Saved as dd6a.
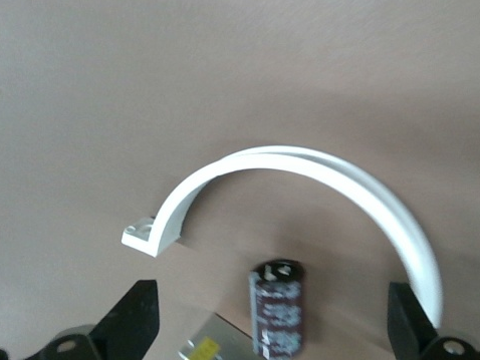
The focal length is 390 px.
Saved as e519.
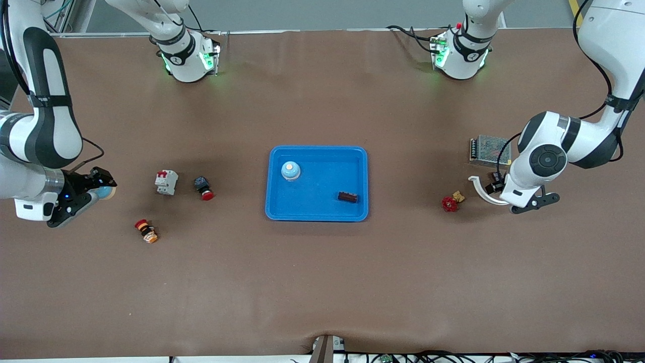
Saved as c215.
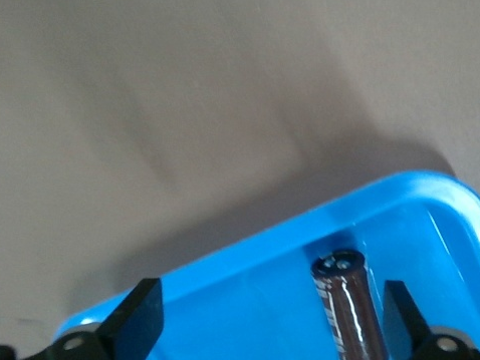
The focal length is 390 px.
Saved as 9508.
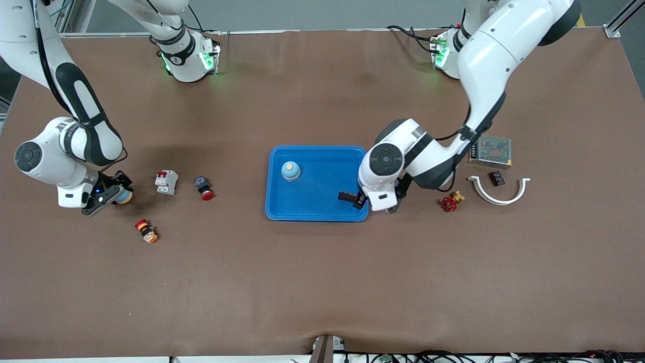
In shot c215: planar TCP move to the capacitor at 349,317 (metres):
0.037 to the right, 0.024 down
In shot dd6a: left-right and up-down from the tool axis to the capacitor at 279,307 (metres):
0.001 to the right, 0.020 down
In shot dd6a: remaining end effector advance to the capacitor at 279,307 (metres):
0.037
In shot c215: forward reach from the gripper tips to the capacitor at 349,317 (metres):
0.033
